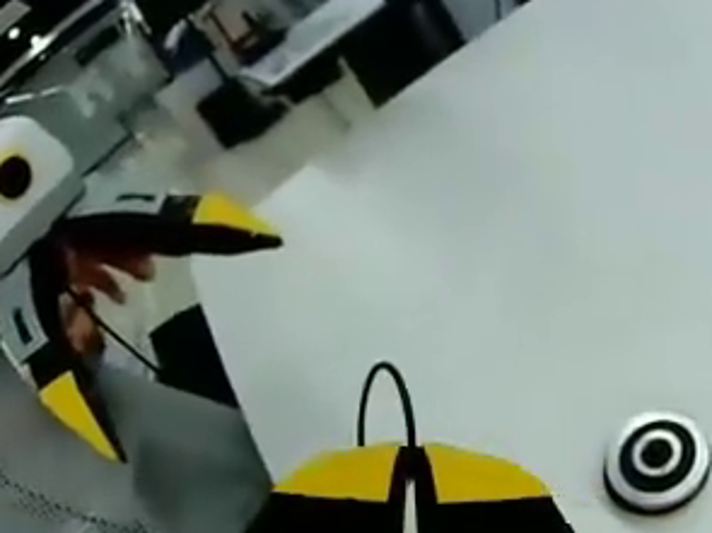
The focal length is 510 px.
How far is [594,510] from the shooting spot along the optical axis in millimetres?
177

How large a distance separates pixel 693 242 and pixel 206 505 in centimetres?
32.5

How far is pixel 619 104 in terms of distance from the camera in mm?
355

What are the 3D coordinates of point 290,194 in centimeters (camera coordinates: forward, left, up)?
(56.2, 7.3, 7.9)

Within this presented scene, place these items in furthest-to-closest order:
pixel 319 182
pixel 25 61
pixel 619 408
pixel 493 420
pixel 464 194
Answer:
pixel 25 61, pixel 319 182, pixel 464 194, pixel 493 420, pixel 619 408

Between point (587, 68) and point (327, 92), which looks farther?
point (327, 92)

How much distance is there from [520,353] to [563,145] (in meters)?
0.19

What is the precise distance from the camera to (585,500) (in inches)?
7.20

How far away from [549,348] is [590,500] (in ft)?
0.29

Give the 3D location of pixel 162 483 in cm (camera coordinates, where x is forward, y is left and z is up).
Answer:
(28.0, 12.0, -13.7)

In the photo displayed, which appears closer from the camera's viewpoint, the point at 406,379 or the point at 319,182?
the point at 406,379

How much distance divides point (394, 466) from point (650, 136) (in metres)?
0.32

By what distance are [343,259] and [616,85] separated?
274 mm

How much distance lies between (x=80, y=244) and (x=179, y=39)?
11.629ft

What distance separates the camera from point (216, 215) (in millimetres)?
252

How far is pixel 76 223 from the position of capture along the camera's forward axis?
25.6 centimetres

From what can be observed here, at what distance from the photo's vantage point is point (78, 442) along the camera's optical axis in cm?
26.2

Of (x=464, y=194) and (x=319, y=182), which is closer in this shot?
(x=464, y=194)

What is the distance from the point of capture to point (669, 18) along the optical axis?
403 millimetres

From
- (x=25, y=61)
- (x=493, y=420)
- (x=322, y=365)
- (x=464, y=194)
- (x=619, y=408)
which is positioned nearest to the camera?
(x=619, y=408)

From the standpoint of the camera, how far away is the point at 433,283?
0.33 metres

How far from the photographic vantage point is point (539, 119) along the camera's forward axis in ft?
1.31

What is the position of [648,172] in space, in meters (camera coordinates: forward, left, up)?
(0.287, -0.188, 0.056)
